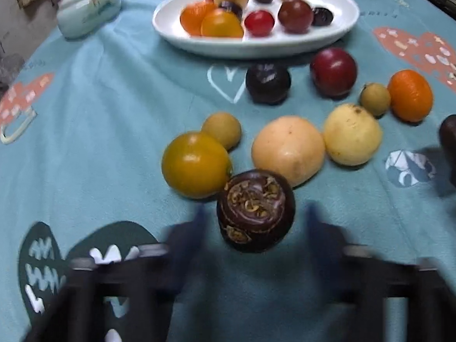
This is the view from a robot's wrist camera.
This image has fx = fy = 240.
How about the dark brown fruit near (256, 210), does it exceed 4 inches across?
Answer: no
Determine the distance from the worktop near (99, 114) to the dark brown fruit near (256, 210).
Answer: Roughly 17.2 centimeters.
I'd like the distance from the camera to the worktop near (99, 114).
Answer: 18.6 centimeters from the camera.
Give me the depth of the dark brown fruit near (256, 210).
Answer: Roughly 11.0 centimeters.
